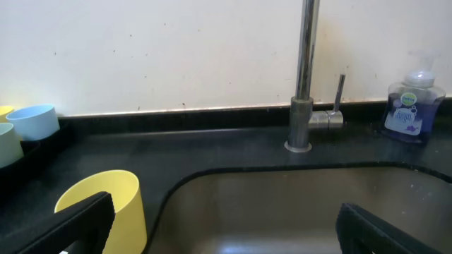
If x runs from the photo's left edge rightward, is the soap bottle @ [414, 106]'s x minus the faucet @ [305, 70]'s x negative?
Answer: no
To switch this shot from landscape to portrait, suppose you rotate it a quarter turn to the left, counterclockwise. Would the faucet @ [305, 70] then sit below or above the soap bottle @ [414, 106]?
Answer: below
